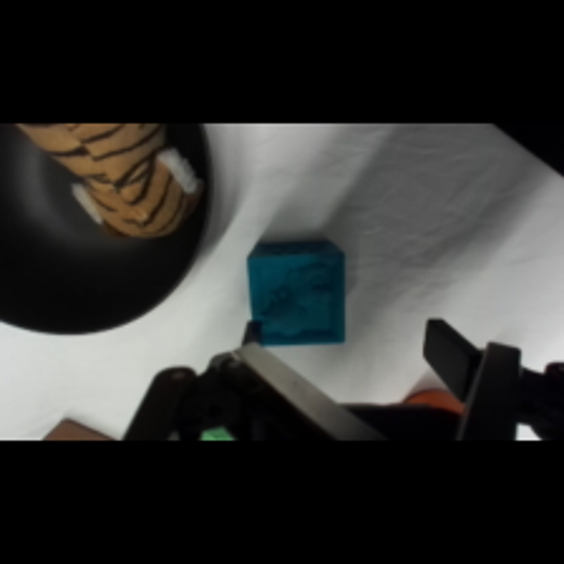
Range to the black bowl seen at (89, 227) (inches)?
8.6
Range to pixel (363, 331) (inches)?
9.3
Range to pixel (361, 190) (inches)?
8.4
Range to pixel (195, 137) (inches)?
6.2
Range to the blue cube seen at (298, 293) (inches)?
7.0
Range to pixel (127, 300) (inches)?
7.3
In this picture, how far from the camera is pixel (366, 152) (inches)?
8.1
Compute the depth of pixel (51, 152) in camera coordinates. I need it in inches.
5.4
